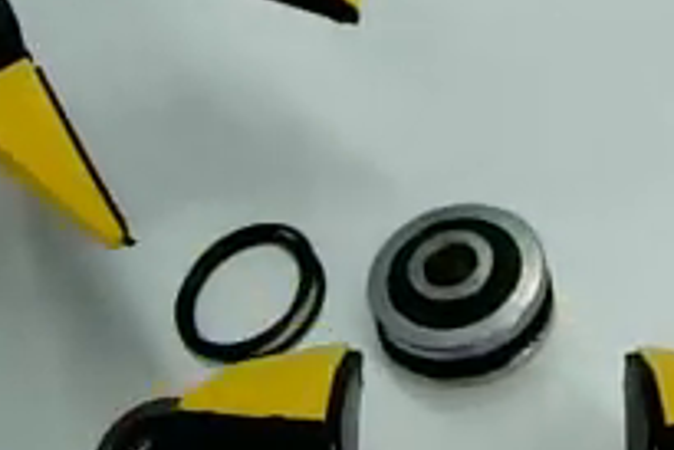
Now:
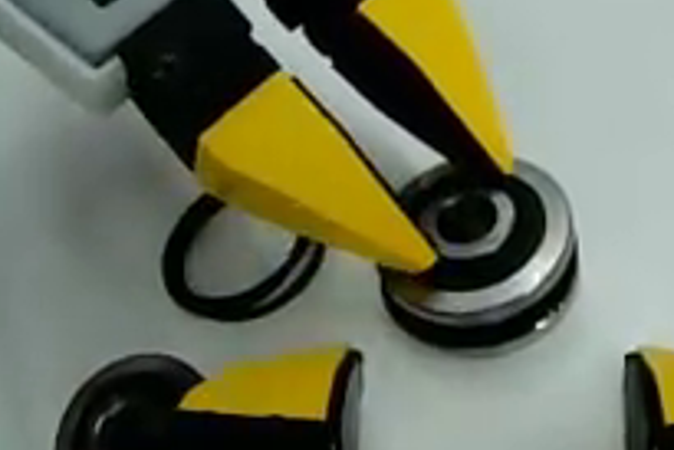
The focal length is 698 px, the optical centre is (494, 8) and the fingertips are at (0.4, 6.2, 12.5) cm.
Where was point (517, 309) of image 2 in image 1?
[499, 342]
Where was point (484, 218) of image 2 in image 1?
[466, 262]
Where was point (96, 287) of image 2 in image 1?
[113, 329]
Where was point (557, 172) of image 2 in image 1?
[530, 215]
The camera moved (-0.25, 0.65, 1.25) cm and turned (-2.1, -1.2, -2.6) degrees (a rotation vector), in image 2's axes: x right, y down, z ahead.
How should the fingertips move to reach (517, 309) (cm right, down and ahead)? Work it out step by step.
Same point in image 1: (499, 342)
Lens distortion: too large to triangulate
Estimated depth ≈ 12.6 cm
Right of the camera ≈ 0.5 cm
Down from the camera ≈ 5.8 cm
From the fingertips = (right, down, depth) - fingertips = (0.5, 5.8, 12.6) - (0.4, 6.2, 12.5) = (0.1, -0.4, 0.1) cm
Between the fingers? yes
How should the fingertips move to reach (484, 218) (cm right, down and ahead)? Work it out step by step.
Same point in image 1: (466, 262)
Lens distortion: too large to triangulate
Estimated depth ≈ 13.6 cm
Right of the camera = (x - centre x) · depth / focal length = (484 - 494) · 13.6 / 698 = -0.2 cm
Down from the camera = (y - centre y) · depth / focal length = (218 - 8) · 13.6 / 698 = 4.1 cm
From the fingertips = (right, down, depth) - fingertips = (-0.2, 4.1, 13.6) - (0.4, 6.2, 12.5) = (-0.6, -2.1, 1.1) cm
Between the fingers? no
